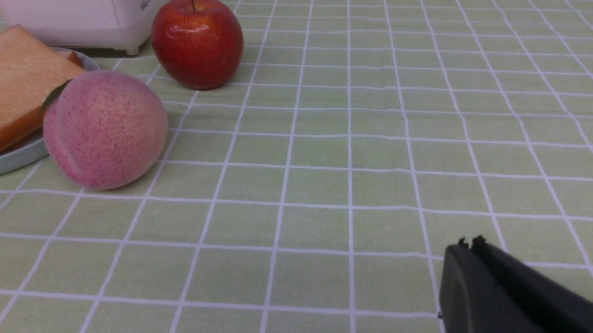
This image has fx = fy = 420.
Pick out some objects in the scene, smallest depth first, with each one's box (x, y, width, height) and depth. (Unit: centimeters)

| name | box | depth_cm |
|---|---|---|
| pink peach | [43, 70, 125, 120] | 26.2 |
| gray plate | [0, 47, 100, 128] | 31.3 |
| bread slice | [0, 25, 85, 127] | 34.7 |
| red apple | [151, 0, 93, 90] | 35.3 |
| bread slice | [5, 50, 78, 102] | 39.2 |
| white plastic container | [0, 0, 165, 56] | 40.5 |

